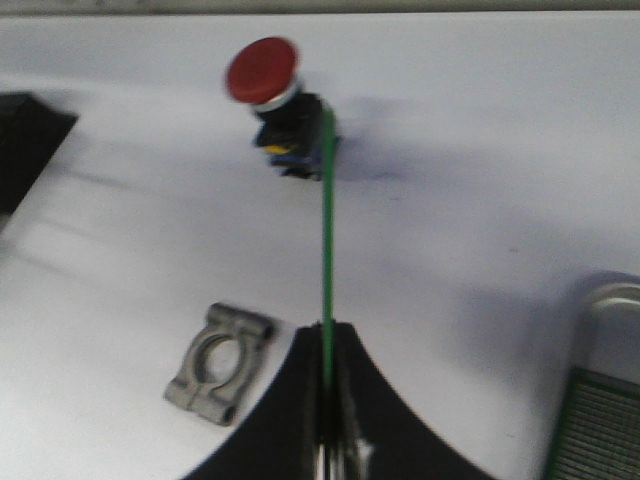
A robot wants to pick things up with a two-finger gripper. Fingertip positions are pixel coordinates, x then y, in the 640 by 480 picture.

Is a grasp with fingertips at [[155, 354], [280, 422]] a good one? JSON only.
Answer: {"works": true}

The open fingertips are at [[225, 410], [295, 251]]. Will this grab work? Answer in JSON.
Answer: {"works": false, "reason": "finger_hits_object"}

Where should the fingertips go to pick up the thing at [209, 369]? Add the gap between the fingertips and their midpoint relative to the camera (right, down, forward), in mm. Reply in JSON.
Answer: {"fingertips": [[180, 343], [273, 383]], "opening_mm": 62, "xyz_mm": [-48, 69, 254]}

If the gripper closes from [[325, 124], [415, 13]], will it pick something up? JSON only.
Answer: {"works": false, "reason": "slips"}

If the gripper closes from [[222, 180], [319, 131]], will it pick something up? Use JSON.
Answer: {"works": false, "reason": "slips"}

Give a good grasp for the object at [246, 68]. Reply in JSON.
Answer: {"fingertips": [[237, 122], [332, 107]]}

